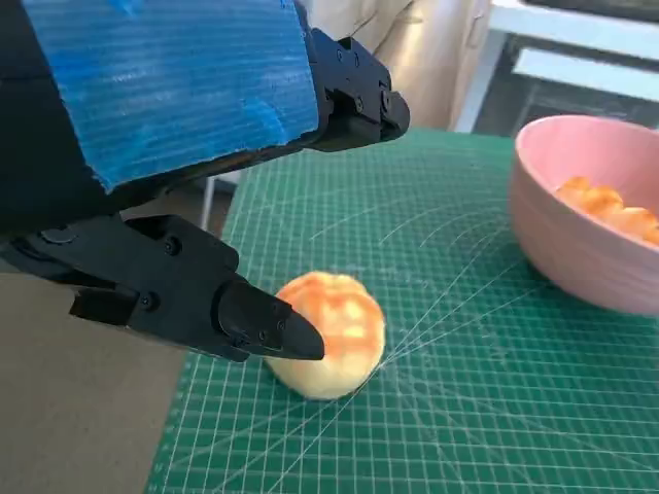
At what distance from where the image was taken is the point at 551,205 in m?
0.252

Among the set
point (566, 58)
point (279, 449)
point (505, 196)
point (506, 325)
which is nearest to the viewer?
point (279, 449)

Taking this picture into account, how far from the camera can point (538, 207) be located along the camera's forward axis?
264 mm

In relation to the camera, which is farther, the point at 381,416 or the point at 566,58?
the point at 566,58

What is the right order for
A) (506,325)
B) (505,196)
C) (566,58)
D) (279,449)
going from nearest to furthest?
1. (279,449)
2. (506,325)
3. (505,196)
4. (566,58)

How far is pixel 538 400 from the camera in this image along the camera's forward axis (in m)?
0.252

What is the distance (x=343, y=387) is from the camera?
0.656ft

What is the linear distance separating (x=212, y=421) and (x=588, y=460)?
214 mm

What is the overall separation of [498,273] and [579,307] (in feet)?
0.212

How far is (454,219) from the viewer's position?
0.377 meters

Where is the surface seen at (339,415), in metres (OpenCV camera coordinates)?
(0.006, 0.095, 0.230)

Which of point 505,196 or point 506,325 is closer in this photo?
point 506,325

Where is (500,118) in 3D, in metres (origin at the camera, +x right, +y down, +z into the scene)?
(0.516, -0.391, 1.199)

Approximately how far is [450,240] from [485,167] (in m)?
0.148

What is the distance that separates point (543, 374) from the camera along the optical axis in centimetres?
26.6

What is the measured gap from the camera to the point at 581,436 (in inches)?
9.39

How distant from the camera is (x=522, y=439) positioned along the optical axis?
233mm

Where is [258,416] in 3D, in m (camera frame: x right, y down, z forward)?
(-0.038, 0.093, 0.223)

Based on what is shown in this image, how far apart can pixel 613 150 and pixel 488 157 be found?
0.134 meters

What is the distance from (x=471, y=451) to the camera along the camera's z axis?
0.225 m

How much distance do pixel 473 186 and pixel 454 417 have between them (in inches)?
10.14

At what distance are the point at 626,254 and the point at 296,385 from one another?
19.7cm
